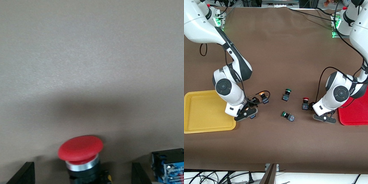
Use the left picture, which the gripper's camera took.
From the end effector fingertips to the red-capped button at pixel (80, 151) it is 31 mm.
